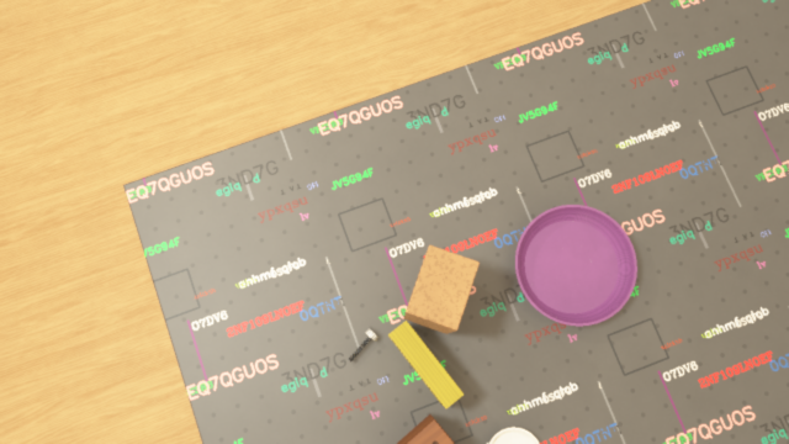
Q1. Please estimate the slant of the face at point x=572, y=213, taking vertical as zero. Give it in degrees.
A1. around 33 deg

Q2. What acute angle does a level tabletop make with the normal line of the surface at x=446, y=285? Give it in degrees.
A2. around 90 deg

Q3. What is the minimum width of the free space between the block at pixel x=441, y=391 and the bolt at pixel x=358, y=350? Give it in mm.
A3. around 10 mm

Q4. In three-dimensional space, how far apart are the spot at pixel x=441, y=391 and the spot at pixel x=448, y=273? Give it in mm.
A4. around 117 mm

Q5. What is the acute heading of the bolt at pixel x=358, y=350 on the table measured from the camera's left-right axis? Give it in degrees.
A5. around 48 deg

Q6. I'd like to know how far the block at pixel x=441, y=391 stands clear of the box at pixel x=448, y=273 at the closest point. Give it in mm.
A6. around 4 mm

